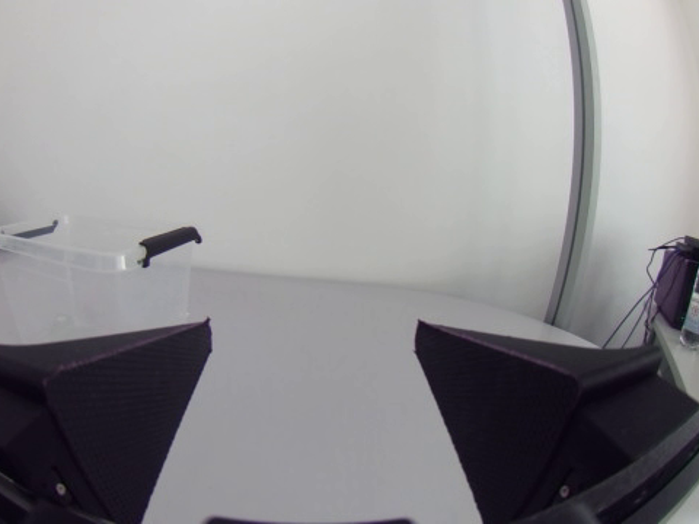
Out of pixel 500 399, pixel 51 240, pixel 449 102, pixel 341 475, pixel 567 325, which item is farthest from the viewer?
pixel 449 102

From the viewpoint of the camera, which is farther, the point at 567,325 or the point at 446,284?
the point at 446,284

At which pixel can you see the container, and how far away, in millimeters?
(83,270), 219 millimeters

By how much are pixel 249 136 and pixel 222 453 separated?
0.67 metres

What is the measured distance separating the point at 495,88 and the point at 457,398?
34.77 inches

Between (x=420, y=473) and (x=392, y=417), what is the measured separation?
0.09 m

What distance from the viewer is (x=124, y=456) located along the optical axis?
4.9cm

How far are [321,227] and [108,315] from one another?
0.57m

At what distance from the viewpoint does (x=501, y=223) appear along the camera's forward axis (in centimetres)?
81.8

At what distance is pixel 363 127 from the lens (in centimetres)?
72.8

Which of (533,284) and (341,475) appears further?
(533,284)

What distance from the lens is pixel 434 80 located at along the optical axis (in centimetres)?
71.0

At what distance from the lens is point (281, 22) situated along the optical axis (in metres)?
0.64

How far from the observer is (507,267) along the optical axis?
2.794ft

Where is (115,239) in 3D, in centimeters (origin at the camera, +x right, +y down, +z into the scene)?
(-34.0, -3.0, 39.8)

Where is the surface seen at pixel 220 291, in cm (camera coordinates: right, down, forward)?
(-26.4, 6.4, 64.5)

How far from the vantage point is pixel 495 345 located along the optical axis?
6.6 centimetres

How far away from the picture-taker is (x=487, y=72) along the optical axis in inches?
27.94
